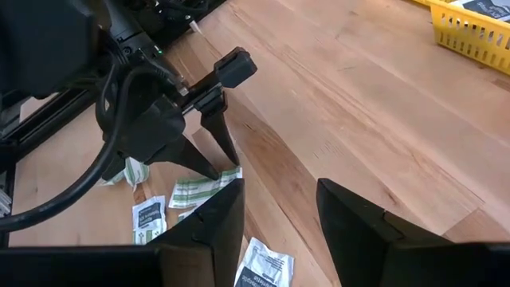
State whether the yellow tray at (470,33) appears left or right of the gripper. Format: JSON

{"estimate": "right"}

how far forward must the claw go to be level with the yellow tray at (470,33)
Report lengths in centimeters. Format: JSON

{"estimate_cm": 14.5}

